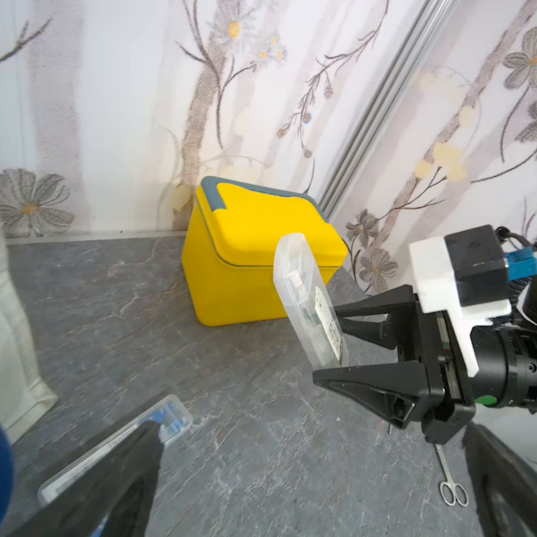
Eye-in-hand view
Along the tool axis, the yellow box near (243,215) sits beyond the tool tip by 31 cm.
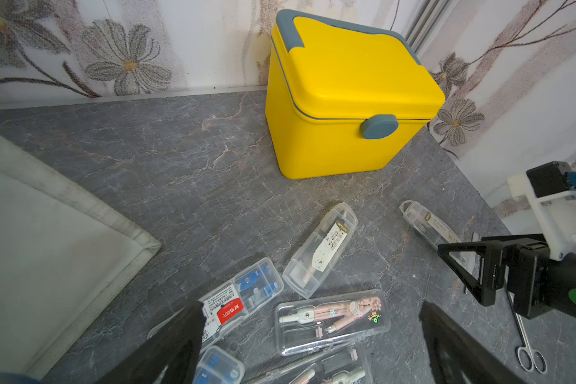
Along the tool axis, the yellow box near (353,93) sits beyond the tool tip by 17 cm.
